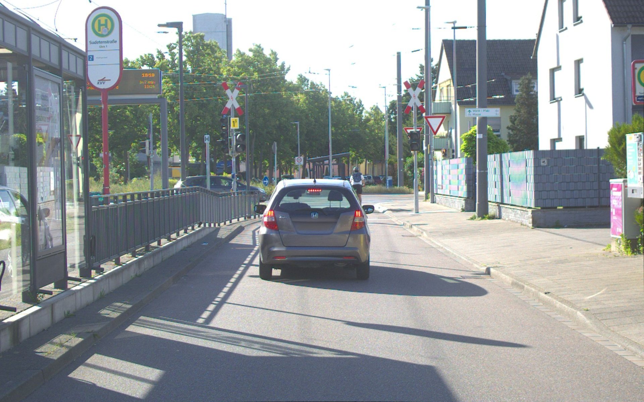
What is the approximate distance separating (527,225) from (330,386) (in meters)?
21.6

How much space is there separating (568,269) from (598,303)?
14.3ft

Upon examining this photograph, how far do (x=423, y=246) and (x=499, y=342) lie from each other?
14.6m

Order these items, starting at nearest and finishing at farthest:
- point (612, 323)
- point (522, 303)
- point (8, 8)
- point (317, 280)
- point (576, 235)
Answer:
1. point (8, 8)
2. point (612, 323)
3. point (522, 303)
4. point (317, 280)
5. point (576, 235)

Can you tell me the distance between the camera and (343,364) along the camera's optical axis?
946 cm

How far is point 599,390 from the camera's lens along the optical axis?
8.43m

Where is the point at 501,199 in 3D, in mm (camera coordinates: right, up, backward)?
(5543, -88, -35137)

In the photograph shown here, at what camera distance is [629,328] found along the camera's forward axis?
11630 mm

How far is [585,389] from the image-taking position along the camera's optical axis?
850 centimetres

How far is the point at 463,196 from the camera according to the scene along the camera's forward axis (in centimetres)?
4401

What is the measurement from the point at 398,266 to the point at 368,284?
332cm

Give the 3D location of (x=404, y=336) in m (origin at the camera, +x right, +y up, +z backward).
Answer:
(0.82, -1.36, -11.26)

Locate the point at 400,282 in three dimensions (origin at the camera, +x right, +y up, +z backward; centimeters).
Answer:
(120, -126, -1703)

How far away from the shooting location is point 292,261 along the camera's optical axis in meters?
16.3

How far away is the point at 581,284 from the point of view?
15185 mm

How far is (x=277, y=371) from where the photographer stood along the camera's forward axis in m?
9.14

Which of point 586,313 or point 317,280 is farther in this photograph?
point 317,280

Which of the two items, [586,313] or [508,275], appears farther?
[508,275]

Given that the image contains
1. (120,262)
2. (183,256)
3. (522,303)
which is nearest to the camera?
(522,303)

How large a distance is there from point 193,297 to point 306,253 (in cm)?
224

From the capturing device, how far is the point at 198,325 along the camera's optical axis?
12.0 metres

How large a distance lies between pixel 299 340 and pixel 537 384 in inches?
116

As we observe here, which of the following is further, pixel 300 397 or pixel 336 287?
pixel 336 287
